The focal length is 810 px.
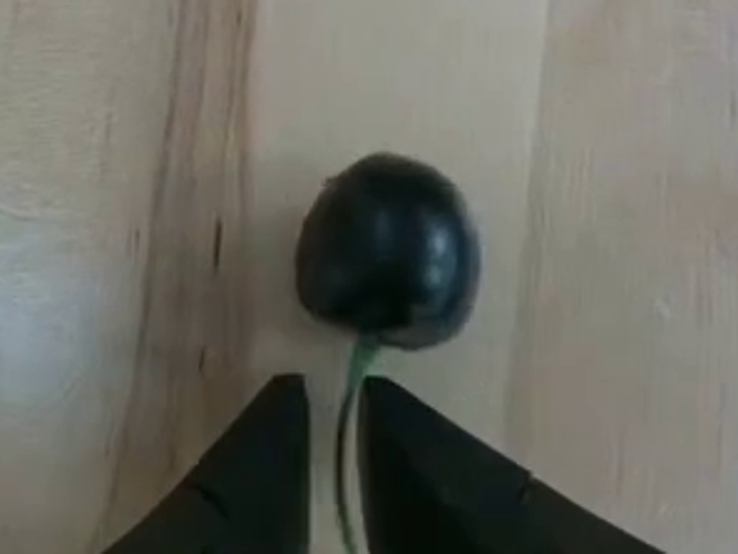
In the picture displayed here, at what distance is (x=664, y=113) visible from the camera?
0.134 meters

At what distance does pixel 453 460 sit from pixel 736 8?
0.099 metres

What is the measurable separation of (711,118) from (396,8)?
0.054 m

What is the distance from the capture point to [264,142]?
0.118 meters

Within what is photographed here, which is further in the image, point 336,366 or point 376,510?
point 336,366

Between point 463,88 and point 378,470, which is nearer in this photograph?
point 378,470

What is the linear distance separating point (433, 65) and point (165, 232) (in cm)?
4.8

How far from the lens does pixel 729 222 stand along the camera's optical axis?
13.6 centimetres

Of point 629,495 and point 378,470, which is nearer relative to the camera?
point 378,470

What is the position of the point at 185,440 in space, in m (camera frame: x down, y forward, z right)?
(0.023, 0.112, -0.026)

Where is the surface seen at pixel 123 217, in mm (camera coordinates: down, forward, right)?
(-9, 112, -35)

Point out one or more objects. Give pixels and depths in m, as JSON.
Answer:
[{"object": "thin green stem", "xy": [344, 460], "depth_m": 0.115}]

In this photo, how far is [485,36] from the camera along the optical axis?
127mm

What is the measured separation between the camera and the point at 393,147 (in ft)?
0.402

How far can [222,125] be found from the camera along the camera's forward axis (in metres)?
0.117

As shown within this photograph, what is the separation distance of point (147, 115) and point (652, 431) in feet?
0.294

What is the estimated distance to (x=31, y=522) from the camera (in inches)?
4.20

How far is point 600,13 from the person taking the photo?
133 mm
